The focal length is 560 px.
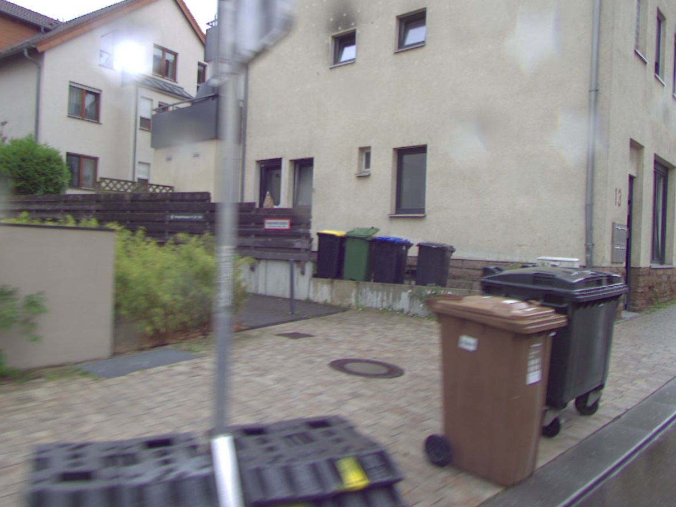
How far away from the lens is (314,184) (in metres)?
13.9

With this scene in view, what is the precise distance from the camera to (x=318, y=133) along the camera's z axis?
13906mm

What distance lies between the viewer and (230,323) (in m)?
7.76

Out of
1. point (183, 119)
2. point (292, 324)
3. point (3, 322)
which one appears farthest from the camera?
point (183, 119)

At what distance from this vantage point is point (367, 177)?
13.0m

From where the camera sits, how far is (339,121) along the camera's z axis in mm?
13494

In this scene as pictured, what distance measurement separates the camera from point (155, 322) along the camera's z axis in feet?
21.6

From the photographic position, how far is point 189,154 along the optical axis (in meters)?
15.7

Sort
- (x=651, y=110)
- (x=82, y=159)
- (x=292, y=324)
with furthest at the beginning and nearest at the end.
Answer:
(x=82, y=159)
(x=651, y=110)
(x=292, y=324)

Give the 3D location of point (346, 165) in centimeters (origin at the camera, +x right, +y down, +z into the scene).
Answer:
(17, -199, 1337)

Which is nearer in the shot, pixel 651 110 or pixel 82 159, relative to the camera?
pixel 651 110

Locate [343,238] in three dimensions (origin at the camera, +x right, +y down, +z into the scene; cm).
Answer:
(8, -28, 1099)

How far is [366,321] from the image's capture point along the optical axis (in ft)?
29.0

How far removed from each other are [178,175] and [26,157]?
194 inches

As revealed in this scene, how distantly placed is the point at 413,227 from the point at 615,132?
156 inches

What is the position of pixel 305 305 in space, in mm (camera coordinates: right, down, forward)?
(-635, 932, 10558)

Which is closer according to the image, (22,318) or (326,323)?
(22,318)

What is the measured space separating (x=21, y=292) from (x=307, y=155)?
9821 mm

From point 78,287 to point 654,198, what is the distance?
11.5 metres

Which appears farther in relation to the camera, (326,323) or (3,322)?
(326,323)

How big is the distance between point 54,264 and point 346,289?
6.36 meters

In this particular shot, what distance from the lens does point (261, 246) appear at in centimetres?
1154

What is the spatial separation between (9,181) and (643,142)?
16.3 m
